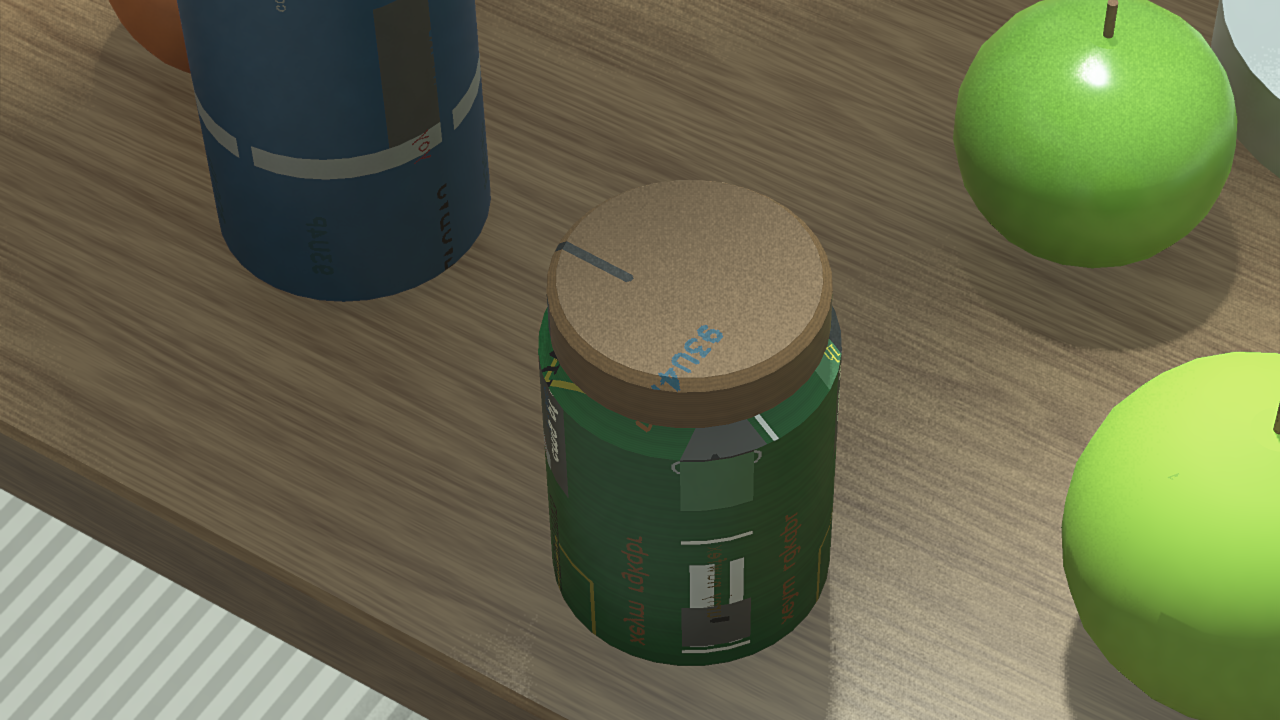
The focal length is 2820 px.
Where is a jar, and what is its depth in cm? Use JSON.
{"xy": [690, 420], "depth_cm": 55.2}
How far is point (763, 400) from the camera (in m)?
0.55
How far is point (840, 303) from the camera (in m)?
0.69
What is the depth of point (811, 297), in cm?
55.8
